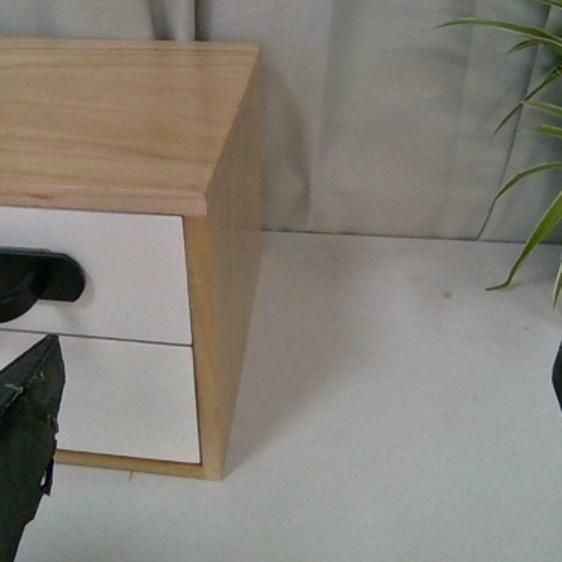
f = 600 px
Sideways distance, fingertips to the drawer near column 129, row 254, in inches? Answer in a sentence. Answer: Laterally, the drawer near column 129, row 254 lies away from the gripper tips by 2.6 in left.
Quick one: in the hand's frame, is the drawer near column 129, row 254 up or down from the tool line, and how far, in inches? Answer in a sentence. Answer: The TCP, moving up or down in the tool frame to center on the drawer near column 129, row 254, needs to go 3.7 in down.
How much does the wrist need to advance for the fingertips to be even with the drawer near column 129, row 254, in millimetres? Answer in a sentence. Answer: The fingertips would draw level with the drawer near column 129, row 254 after a forward move of 170 mm.
